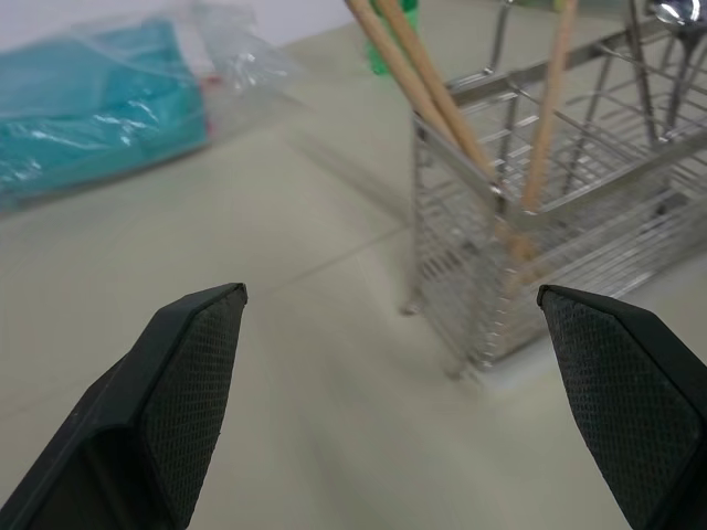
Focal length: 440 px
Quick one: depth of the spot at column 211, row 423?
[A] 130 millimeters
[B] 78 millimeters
[B]

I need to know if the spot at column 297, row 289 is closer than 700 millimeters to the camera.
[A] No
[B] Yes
[B]

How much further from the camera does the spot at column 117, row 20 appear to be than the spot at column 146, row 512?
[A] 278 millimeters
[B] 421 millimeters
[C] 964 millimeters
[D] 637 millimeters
[B]

